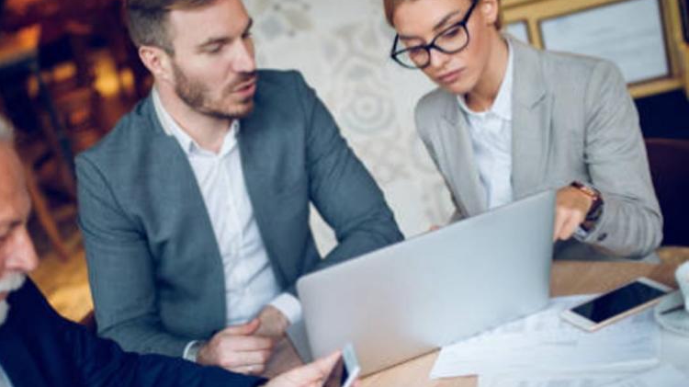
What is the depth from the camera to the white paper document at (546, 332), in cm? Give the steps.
Opposite edges: (439, 351), (660, 338)
True span across the line of sight ≈ 33.7 cm
Span in pixels = √((660 − 439)² + (351 − 338)²) = 221 px
Focal length ≈ 830 px
Distance = focal length × true span ÷ span in pixels = 830 × 33.7 ÷ 221 = 126.6 cm
